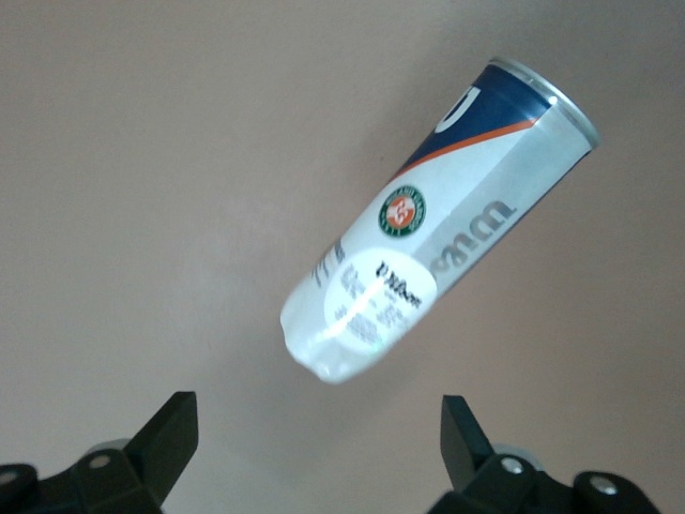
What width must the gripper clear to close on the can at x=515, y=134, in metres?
0.063
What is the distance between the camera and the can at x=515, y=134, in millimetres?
186
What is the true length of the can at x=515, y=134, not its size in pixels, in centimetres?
19.5
